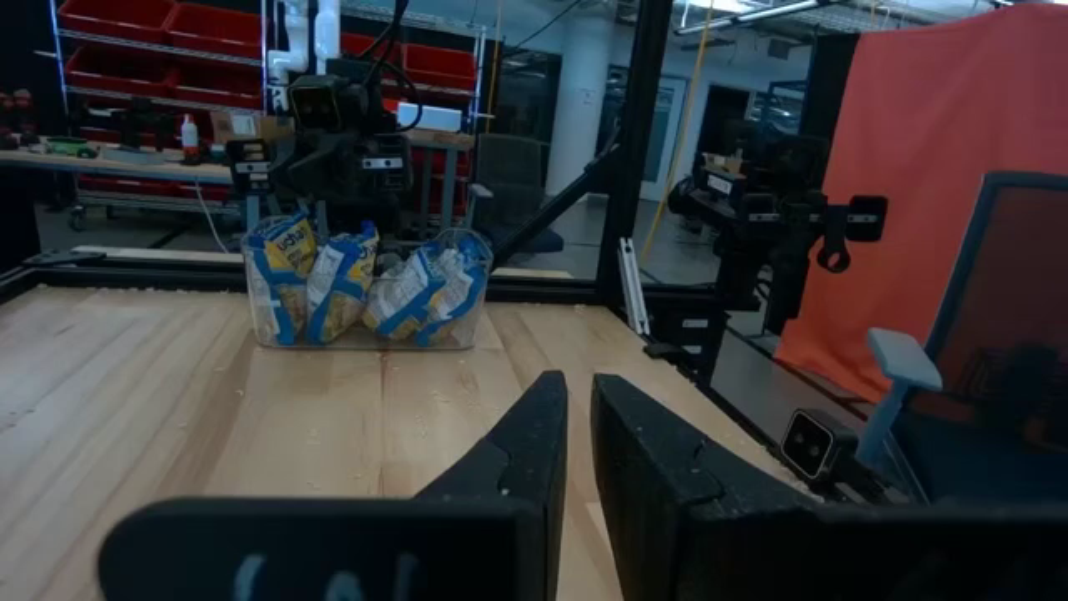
In this image, the depth of the packet at [342, 272] is roughly 533 mm.
Side to side, the width of the packet at [342, 272] is about 56 mm.
